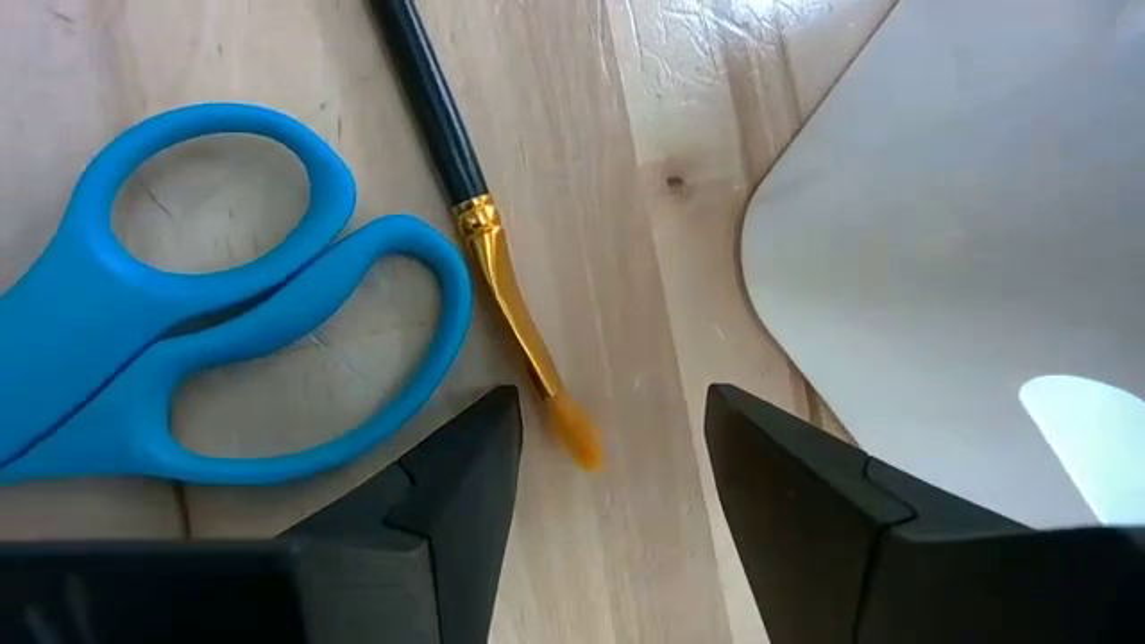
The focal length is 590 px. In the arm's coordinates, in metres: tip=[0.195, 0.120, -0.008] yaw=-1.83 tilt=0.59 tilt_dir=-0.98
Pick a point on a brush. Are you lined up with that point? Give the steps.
Brush: pixel (478, 244)
Spot straight below the gripper: (601, 411)
Gap right in the picture ≈ -0.028 m
Gap up in the picture ≈ 0.031 m
Picture right, in the arm's axes = (cos(yaw), sin(yaw)) = (cos(-1.83), sin(-1.83)) = (-0.256, -0.967)
Picture up, in the arm's axes = (-sin(yaw), cos(yaw)) = (0.967, -0.256)
Move = gap right * picture right + gap up * picture up = -0.028 * (-0.256, -0.967) + 0.031 * (0.967, -0.256) = (0.037, 0.019) m
Target = tip + move = (0.195, 0.120) + (0.037, 0.019) = (0.232, 0.139) m
Length of the move = sqrt(0.037^2 + 0.019^2) = 0.042 m
Lined up (within 0.02 m)? 0.042 >= 0.02, so no
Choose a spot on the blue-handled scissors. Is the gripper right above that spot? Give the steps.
Blue-handled scissors: pixel (93, 365)
Spot straight below the gripper: (601, 411)
Gap right in the picture ≈ -0.080 m
Gap up in the picture ≈ 0.010 m
Picture right, in the arm's axes = (cos(yaw), sin(yaw)) = (cos(-1.83), sin(-1.83)) = (-0.256, -0.967)
Picture up, in the arm's axes = (-sin(yaw), cos(yaw)) = (0.967, -0.256)
Move = gap right * picture right + gap up * picture up = -0.080 * (-0.256, -0.967) + 0.010 * (0.967, -0.256) = (0.030, 0.075) m
Target = tip + move = (0.195, 0.120) + (0.030, 0.075) = (0.225, 0.195) m
Length of the move = sqrt(0.030^2 + 0.075^2) = 0.081 m
Lined up (within 0.02 m)? 0.081 >= 0.02, so no
